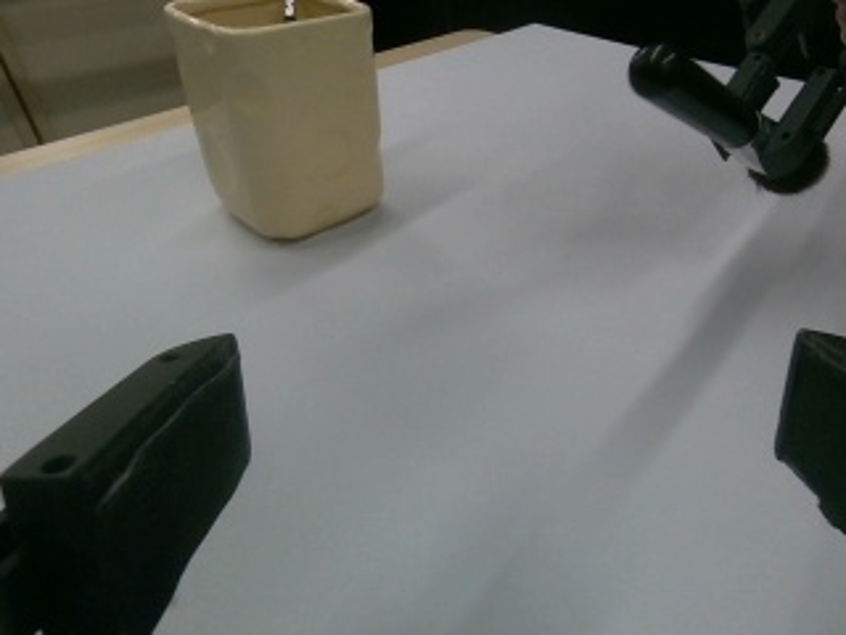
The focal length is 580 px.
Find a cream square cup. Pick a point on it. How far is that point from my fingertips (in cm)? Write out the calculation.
Where the fingertips would meet: at (504, 355), depth ≈ 11.4 cm
Cream square cup: at (278, 72), depth ≈ 25.5 cm
Ahead = object depth − fingertip depth = 25.5 − 11.4 = 14.1 cm
Right of the fingertips ≈ -8.8 cm
Down from the fingertips ≈ -11.7 cm
Total distance = √(ahead² + right² + down²) = √(14.1² + (-8.8)² + (-11.7)²) = 20.3 cm
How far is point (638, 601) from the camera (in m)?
0.168
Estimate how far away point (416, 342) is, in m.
0.254
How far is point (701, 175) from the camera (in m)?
0.383
